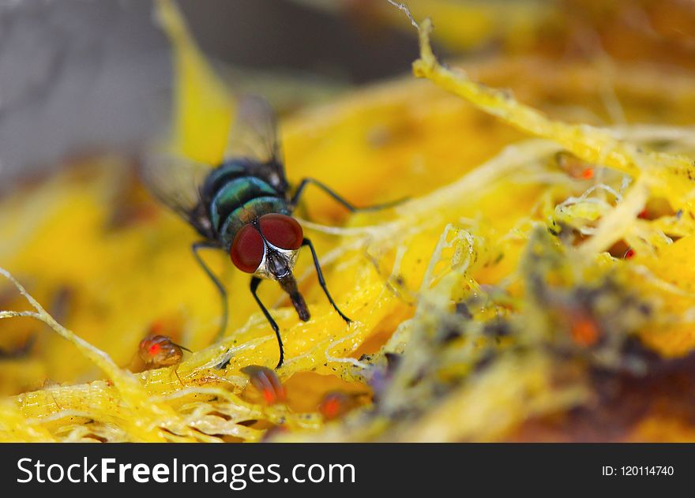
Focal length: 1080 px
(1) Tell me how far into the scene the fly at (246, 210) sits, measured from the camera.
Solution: Around 4.8 cm
